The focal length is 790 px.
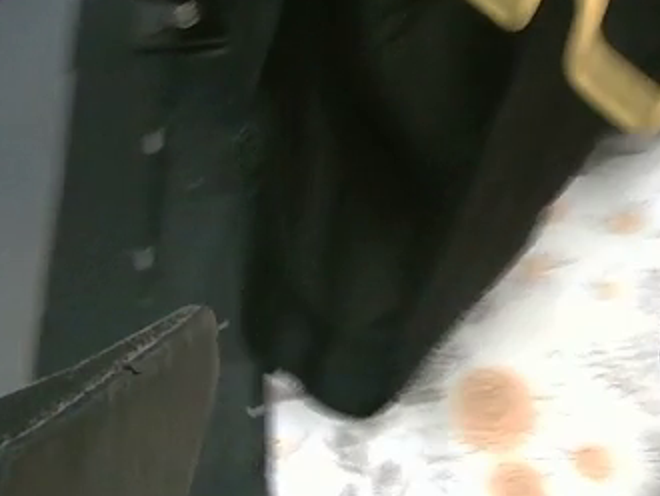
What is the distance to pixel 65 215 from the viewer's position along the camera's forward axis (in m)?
0.47

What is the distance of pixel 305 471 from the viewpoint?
1.256ft

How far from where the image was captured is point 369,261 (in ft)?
1.14

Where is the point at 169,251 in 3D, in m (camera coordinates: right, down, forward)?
(-0.086, 0.001, 0.448)

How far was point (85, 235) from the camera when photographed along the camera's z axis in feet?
1.51

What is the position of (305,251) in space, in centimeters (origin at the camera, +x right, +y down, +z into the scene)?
(-1.0, 0.1, 34.9)

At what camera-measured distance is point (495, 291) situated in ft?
1.33

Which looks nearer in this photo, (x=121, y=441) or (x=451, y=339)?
(x=121, y=441)

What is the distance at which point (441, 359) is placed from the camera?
15.53 inches

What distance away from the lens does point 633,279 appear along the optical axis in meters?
0.39

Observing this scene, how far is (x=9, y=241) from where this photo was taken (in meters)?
0.47

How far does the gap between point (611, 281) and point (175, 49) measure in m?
0.31

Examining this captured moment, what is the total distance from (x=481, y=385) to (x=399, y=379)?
5.0 centimetres

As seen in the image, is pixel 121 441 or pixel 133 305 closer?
pixel 121 441

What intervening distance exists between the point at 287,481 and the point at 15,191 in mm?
238

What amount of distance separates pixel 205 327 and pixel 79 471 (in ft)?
0.16

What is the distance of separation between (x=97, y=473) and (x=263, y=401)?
0.992 ft

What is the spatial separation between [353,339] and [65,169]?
0.732 feet

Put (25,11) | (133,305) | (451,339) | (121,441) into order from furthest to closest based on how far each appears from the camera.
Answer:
(25,11), (133,305), (451,339), (121,441)

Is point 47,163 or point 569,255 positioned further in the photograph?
point 47,163

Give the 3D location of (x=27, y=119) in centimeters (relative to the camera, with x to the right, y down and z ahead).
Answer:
(-18.2, -7.9, 50.6)

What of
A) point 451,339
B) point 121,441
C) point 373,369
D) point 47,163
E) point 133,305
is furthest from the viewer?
point 47,163

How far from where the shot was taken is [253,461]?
15.35 inches
